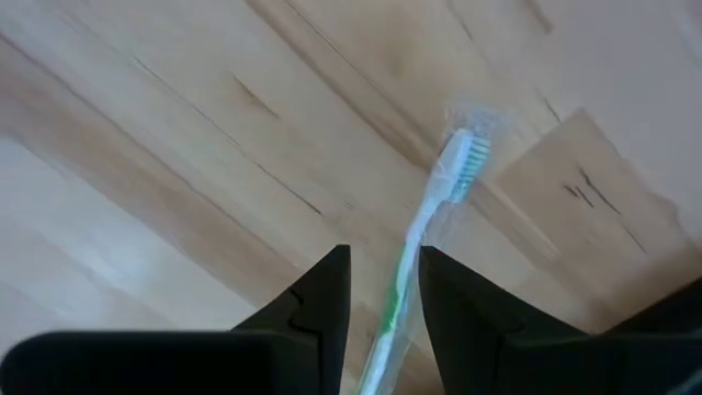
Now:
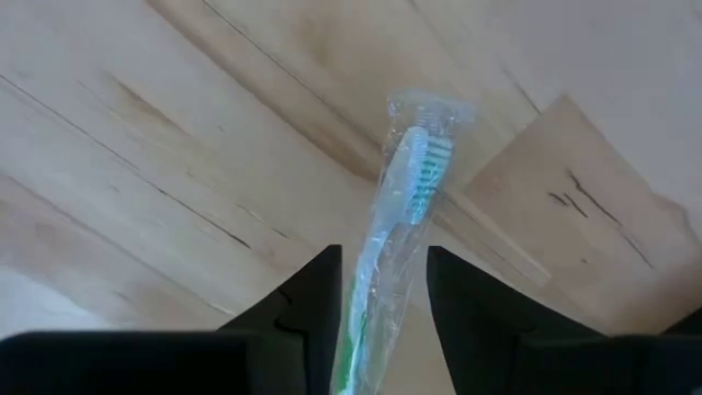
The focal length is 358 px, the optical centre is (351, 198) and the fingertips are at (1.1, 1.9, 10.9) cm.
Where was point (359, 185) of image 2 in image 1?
[413, 171]
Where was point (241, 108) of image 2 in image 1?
[328, 105]
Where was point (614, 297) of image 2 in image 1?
[611, 275]
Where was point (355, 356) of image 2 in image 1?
[399, 306]
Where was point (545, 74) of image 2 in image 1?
[567, 92]
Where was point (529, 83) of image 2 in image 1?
[555, 99]
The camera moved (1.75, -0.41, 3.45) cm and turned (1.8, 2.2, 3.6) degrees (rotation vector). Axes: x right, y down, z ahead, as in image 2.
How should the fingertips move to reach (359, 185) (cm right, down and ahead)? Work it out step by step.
Same point in image 1: (413, 171)
Lens distortion: small
With the camera's turn undone = (413, 171) rotated by (-1.8, -2.2, -3.6) degrees = (397, 179)
Shift in x = 397 - 359 = 38 px
Pixels from centre = 397 - 351 = 46 px
Depth = (focal length * move right - pixels from centre * move ahead) / shift = (358 * 1.75 - 46 * 3.45) / 38 = (626.5 - 158.7) / 38 = 467.8 / 38 = 12.3 cm
Right of the camera = (x - centre x) * depth / focal length = (359 - 351) * 12.3 / 358 = 0.3 cm
Down from the camera = (y - centre y) * depth / focal length = (185 - 198) * 12.3 / 358 = -0.4 cm
Offset = (right, down, depth) - fingertips = (0.3, -0.4, 12.3) - (1.1, 1.9, 10.9) = (-0.8, -2.3, 1.4) cm
Would the fingertips close on that exact spot? no
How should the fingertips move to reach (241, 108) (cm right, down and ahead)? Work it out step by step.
Same point in image 1: (328, 105)
Lens distortion: small
With the camera's turn undone = (328, 105) rotated by (-1.8, -2.2, -3.6) degrees = (309, 119)
Shift in x = 309 - 241 = 68 px
Pixels from centre = 309 - 351 = -42 px
Depth = (focal length * move right - pixels from centre * move ahead) / shift = (358 * 1.75 - (-42) * 3.45) / 68 = (626.5 - (-144.9)) / 68 = 771.4 / 68 = 11.3 cm
Right of the camera = (x - centre x) * depth / focal length = (241 - 351) * 11.3 / 358 = -3.5 cm
Down from the camera = (y - centre y) * depth / focal length = (108 - 198) * 11.3 / 358 = -2.8 cm
Offset = (right, down, depth) - fingertips = (-3.5, -2.8, 11.3) - (1.1, 1.9, 10.9) = (-4.6, -4.7, 0.4) cm
Would the fingertips close on that exact spot? no
